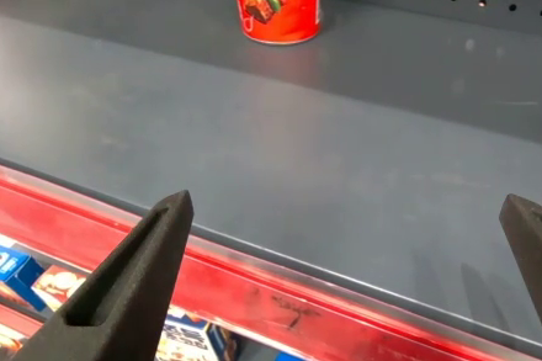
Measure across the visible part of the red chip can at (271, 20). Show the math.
True size ≈ 5.9 cm
Opposite edges: (240, 20), (319, 20)
Size in the image = 319 - 240 = 79 px
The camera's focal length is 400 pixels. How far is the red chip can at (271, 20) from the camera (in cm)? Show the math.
Depth = focal length · true size / size in the image = 400 · 5.9 / 79 = 29.9 cm
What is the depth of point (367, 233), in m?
0.186
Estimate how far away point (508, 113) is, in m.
0.240
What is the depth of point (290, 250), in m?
0.180
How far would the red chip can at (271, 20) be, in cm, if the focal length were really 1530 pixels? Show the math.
Depth = focal length · true size / size in the image = 1530 · 5.9 / 79 = 114.3 cm
